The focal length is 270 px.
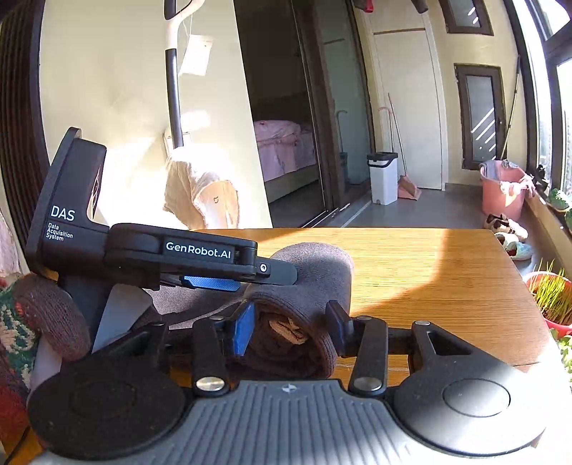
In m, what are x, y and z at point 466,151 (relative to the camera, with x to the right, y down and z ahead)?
(1.578, -0.816, 1.899)

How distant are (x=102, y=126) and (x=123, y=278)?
655mm

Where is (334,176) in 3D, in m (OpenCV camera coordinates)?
(0.309, -0.452, 1.787)

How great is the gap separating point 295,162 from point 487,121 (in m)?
1.819

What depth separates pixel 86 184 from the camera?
11.9 centimetres

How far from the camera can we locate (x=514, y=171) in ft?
4.719

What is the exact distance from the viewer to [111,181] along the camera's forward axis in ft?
1.964

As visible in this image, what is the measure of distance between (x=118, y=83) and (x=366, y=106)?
86.18 inches

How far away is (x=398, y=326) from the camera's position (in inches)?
8.78

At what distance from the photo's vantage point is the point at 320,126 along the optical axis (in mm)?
1642

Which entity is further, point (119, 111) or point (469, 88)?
point (469, 88)

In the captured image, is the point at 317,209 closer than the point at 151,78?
No

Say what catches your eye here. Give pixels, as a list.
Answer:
- potted grass (550, 296)

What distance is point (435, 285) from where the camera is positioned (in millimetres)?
263

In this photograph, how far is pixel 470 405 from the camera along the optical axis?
0.041 metres

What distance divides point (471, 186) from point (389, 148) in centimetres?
85.7

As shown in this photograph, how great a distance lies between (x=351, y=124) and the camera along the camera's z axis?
2125 millimetres
